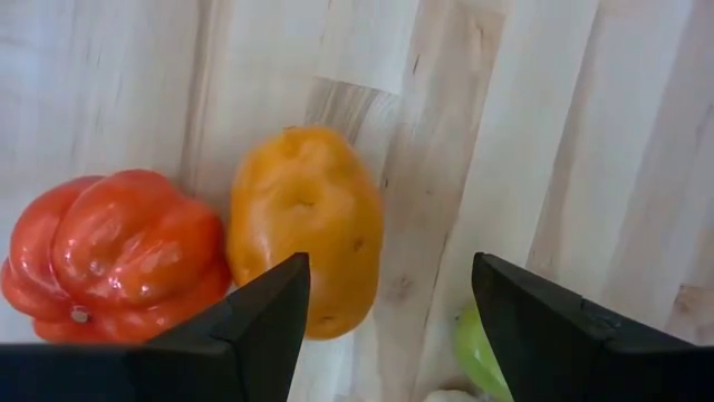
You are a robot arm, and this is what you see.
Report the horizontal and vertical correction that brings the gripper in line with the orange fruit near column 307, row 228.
You'd go 3.0 cm to the left and 0.1 cm up.

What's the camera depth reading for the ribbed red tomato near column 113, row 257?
About 12.4 cm.

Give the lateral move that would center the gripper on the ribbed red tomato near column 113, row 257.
9.6 cm to the left.

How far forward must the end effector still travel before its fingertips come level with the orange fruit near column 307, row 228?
Still 2.6 cm.

